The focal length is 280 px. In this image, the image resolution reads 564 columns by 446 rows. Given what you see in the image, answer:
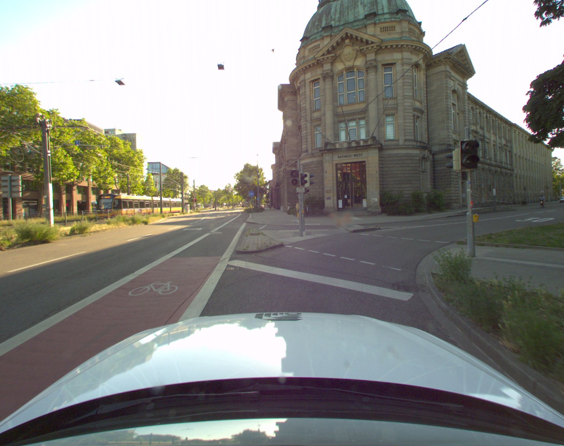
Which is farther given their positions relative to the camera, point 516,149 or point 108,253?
point 516,149

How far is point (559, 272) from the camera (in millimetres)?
5797

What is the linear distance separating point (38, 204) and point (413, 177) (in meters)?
66.6

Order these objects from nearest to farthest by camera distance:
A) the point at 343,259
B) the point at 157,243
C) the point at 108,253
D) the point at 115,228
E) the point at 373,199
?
the point at 343,259 → the point at 108,253 → the point at 157,243 → the point at 115,228 → the point at 373,199

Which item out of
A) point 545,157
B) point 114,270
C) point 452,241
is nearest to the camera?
point 114,270

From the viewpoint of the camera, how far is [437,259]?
5577 mm

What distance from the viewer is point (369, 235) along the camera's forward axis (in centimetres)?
1301

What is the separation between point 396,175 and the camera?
28999 millimetres

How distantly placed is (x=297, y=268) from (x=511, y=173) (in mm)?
64129

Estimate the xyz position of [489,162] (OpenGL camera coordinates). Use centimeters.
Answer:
(3184, 918, -4414)

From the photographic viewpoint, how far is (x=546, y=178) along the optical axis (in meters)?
79.4

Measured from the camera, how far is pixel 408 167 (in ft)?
95.1

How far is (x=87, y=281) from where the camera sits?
593cm

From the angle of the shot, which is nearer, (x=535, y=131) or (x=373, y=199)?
(x=535, y=131)

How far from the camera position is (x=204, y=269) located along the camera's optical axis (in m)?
6.79

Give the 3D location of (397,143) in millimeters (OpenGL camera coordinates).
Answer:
(11830, 8107, -29296)

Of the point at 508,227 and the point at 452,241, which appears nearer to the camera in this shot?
the point at 452,241

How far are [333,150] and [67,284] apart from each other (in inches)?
1060

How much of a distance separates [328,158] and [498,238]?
20.9 meters

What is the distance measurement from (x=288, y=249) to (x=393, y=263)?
3.37m

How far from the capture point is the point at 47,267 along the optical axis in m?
7.25

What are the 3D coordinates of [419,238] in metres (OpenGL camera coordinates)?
(5.60, -0.59, -11.90)

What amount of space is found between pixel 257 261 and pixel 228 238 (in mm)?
5838
